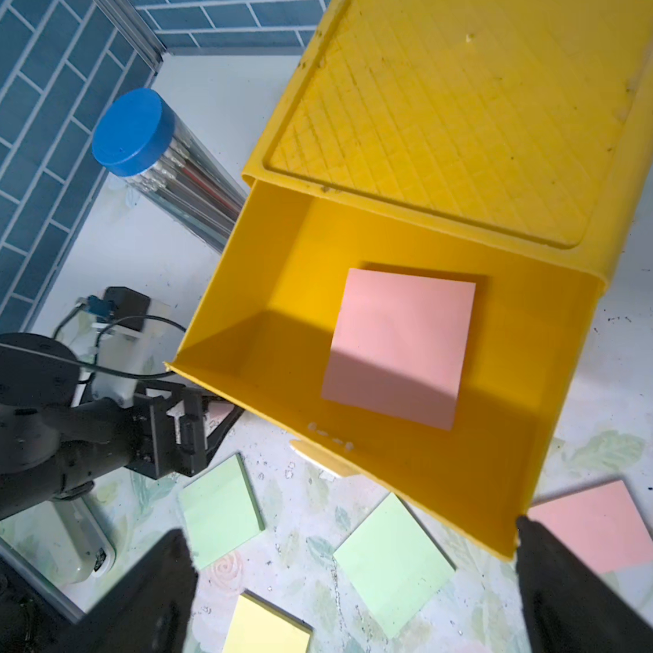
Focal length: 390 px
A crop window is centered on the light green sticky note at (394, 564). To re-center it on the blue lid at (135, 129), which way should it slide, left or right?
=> Left
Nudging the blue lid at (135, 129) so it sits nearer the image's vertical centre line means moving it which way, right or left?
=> Right
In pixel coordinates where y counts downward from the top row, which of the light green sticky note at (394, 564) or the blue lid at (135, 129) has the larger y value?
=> The light green sticky note
